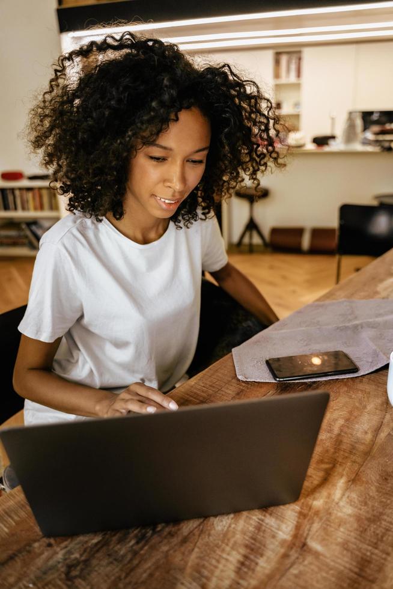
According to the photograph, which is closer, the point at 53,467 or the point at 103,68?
the point at 53,467

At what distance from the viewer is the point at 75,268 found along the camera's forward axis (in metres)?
1.04

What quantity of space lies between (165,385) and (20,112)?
4.13 meters

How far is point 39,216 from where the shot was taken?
4.82 meters

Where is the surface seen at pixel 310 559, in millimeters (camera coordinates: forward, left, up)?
(566, -136, -315)

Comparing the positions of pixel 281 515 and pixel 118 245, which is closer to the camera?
pixel 281 515

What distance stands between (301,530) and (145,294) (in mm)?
679

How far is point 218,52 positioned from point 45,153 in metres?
5.69

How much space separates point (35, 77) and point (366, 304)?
4.16 m

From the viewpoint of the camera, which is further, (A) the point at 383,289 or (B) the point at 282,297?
(B) the point at 282,297

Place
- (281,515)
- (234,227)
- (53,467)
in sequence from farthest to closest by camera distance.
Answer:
(234,227) > (281,515) > (53,467)

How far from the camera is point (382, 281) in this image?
1.44 m

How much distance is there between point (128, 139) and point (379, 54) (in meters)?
6.12

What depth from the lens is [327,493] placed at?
66 cm

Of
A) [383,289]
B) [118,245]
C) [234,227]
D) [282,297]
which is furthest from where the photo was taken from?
[234,227]

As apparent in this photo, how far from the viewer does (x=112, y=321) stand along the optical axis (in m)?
1.10

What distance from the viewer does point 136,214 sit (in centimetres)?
117

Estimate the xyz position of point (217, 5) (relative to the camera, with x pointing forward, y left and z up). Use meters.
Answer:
(3.25, -0.15, 1.97)

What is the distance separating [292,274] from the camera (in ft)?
13.9

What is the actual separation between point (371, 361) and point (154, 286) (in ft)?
1.74

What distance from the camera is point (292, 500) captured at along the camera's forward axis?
2.13 ft

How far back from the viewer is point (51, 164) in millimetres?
1232

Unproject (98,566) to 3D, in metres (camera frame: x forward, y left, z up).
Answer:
(0.56, 0.12, -0.32)
